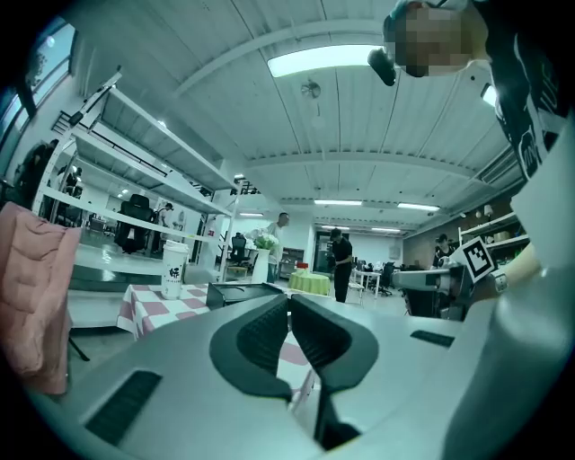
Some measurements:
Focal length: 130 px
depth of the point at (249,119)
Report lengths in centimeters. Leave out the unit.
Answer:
174
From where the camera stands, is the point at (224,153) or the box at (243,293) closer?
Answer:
box at (243,293)
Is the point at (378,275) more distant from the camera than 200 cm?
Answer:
yes
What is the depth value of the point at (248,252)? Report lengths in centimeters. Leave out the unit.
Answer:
402
